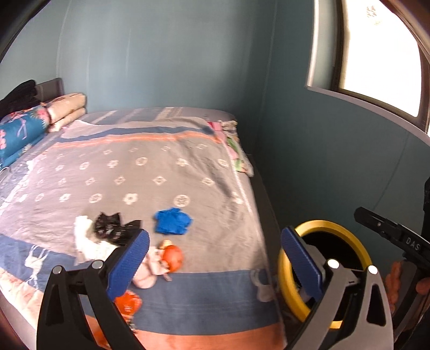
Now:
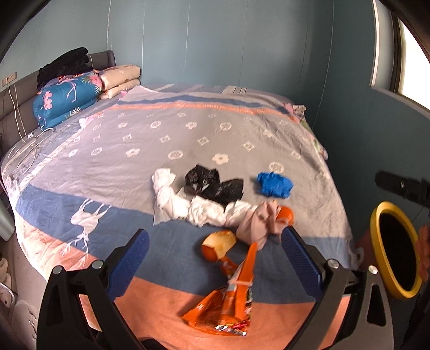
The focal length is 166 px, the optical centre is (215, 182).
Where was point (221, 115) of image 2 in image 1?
[142, 148]
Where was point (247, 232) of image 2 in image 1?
hidden
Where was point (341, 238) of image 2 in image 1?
[245, 270]
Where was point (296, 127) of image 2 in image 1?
[214, 149]
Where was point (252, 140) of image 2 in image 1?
[164, 172]
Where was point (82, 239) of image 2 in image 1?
[33, 278]
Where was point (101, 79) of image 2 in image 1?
[49, 113]
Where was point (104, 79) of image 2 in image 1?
[51, 112]
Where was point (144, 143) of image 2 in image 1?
[74, 187]
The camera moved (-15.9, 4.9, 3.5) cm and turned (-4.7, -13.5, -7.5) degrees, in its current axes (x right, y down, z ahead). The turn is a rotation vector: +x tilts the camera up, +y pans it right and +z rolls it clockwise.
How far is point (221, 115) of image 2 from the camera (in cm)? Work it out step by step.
In image 1: (142, 148)
Lens distortion: too large to triangulate
Depth by eye ≈ 66.5 cm
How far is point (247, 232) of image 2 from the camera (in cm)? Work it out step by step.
In image 1: hidden, so can't triangulate
Depth by eye ≈ 24.7 cm
